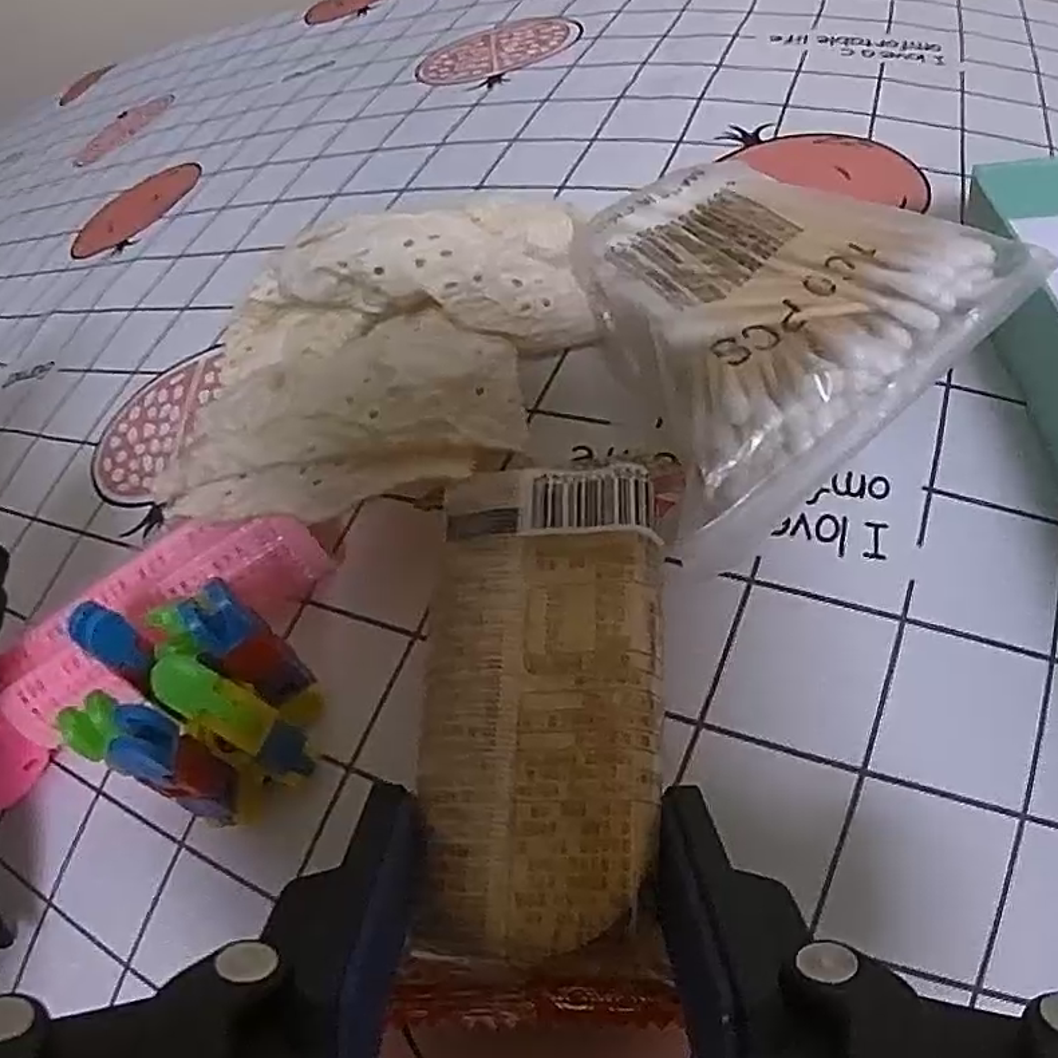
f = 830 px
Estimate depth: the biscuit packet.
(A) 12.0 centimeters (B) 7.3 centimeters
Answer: (A)
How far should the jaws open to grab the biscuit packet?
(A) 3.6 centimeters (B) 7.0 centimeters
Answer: (A)
